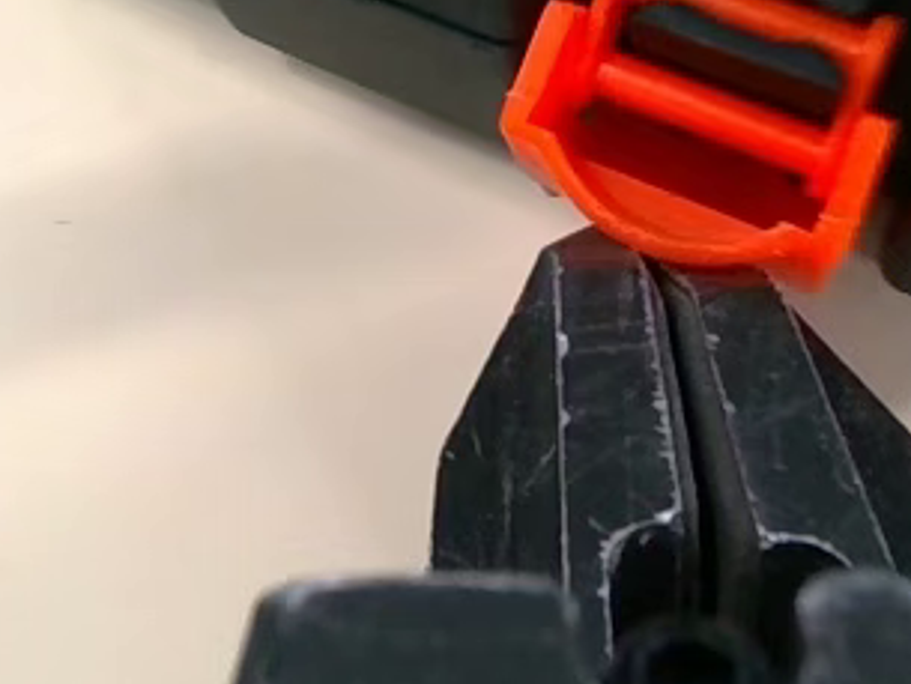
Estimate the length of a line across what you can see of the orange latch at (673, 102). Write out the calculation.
Physical size ≈ 3.0 cm
Opposite edges: (527, 52), (885, 175)
Apparent size = √((885 - 527)² + (175 - 52)²) = 379 px
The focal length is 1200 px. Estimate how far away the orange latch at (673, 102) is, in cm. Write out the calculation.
Distance from the camera = focal length · physical size / apparent size = 1200 · 3.0 / 379 = 9.5 cm
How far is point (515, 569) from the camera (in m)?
0.062
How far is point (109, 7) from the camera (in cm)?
14.6
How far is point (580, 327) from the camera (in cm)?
8.4
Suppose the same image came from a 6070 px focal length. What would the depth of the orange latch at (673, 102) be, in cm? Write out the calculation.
Distance from the camera = focal length · physical size / apparent size = 6070 · 3.0 / 379 = 48.0 cm
